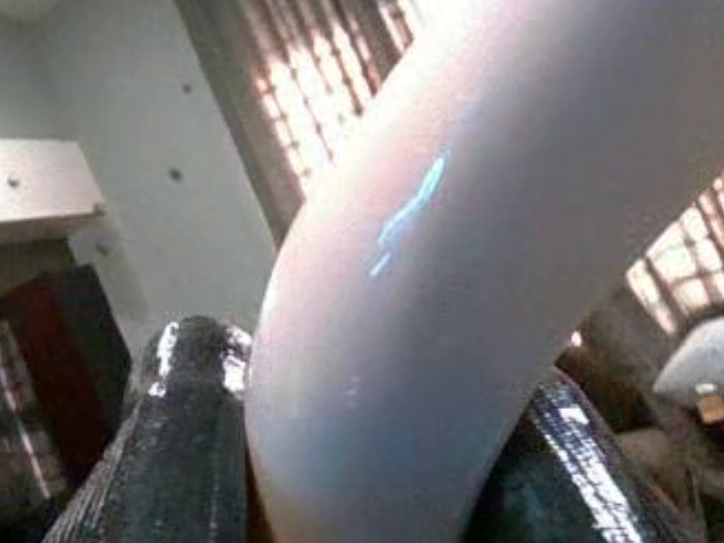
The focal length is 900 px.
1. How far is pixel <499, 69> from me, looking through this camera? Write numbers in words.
six centimetres
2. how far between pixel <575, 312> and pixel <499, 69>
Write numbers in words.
two centimetres
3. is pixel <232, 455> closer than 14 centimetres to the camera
yes
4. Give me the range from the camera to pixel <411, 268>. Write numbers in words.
six centimetres
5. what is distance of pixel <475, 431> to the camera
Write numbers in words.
seven centimetres
